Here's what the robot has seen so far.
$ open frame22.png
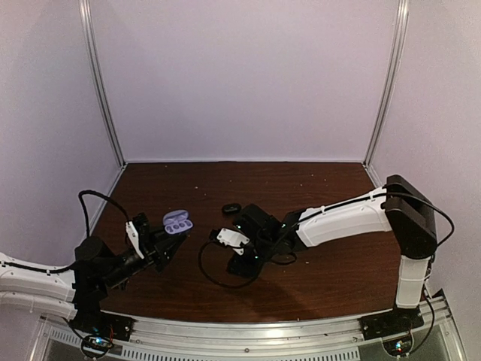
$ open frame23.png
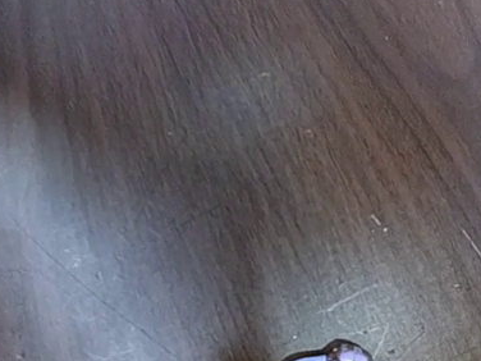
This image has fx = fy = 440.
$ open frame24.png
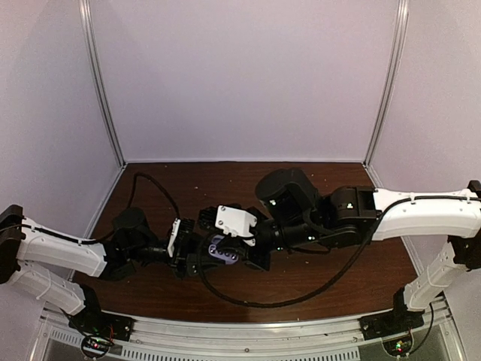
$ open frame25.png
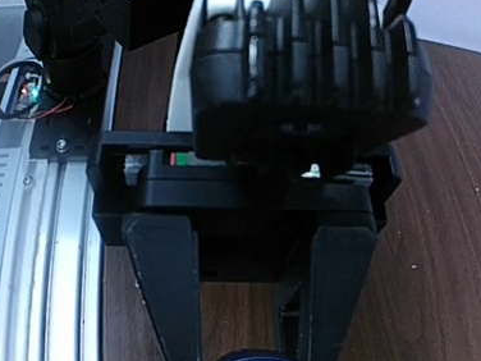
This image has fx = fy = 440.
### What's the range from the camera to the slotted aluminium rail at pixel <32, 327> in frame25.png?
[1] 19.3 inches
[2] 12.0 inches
[2] 12.0 inches

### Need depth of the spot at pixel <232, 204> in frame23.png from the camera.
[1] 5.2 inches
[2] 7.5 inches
[1] 5.2 inches

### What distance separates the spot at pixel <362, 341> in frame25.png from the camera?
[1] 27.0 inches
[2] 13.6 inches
[2] 13.6 inches

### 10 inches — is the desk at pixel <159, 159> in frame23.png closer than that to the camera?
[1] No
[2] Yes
[2] Yes

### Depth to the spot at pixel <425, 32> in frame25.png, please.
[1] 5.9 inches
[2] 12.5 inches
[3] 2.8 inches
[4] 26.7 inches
[4] 26.7 inches

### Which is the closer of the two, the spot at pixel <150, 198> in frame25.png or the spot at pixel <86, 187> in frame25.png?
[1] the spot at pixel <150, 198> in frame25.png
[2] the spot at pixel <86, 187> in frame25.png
[1] the spot at pixel <150, 198> in frame25.png

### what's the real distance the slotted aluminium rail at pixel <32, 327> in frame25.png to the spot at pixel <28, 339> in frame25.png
0.4 inches.

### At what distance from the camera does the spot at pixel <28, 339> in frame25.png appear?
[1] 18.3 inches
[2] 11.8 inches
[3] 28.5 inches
[2] 11.8 inches

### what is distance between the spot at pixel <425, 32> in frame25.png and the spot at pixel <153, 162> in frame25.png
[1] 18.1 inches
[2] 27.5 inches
[2] 27.5 inches

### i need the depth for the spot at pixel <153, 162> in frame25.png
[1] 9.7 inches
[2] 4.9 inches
[2] 4.9 inches

